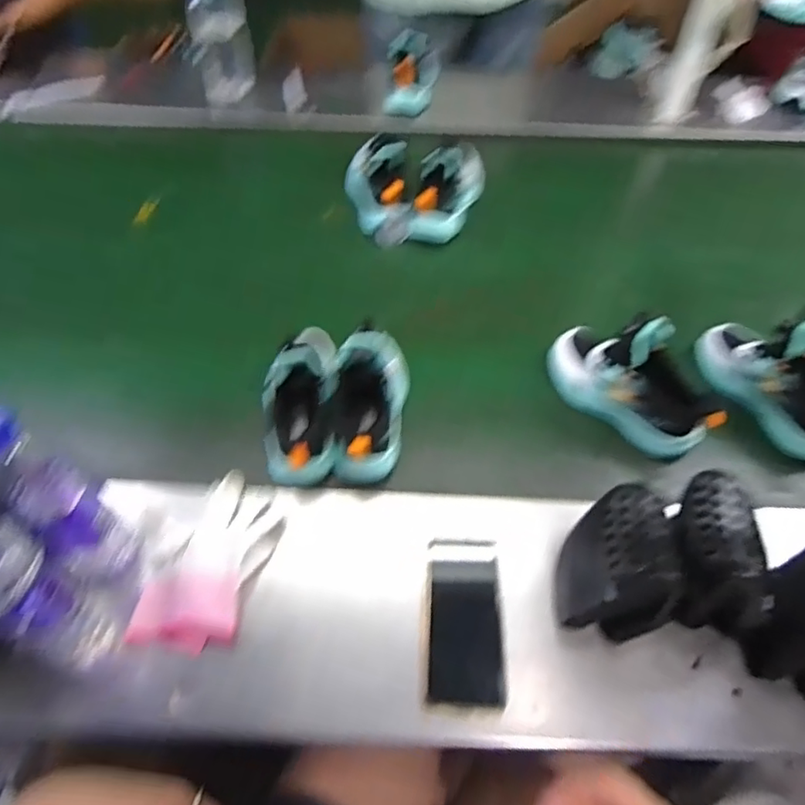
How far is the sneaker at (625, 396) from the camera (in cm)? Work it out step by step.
Opposite edges: (583, 325), (664, 460)
Actual span parallel to the image plane ≈ 18.8 cm
Apparent span = √((664 − 583)² + (460 − 325)²) = 157 px
Focal length ≈ 580 px
Distance from the camera = focal length × actual span ÷ apparent span = 580 × 18.8 ÷ 157 = 69.5 cm
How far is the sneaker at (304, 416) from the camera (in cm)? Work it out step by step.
Opposite edges: (304, 329), (301, 487)
Actual span parallel to the image plane ≈ 17.5 cm
Apparent span = √((304 − 301)² + (487 − 329)²) = 158 px
Distance from the camera = focal length × actual span ÷ apparent span = 580 × 17.5 ÷ 158 = 64.2 cm
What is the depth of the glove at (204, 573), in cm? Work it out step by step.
Opposite edges: (229, 472), (229, 643)
Actual span parallel to the image plane ≈ 17.4 cm
Apparent span = 643 − 472 = 171 px
Distance from the camera = focal length × actual span ÷ apparent span = 580 × 17.4 ÷ 171 = 59.0 cm
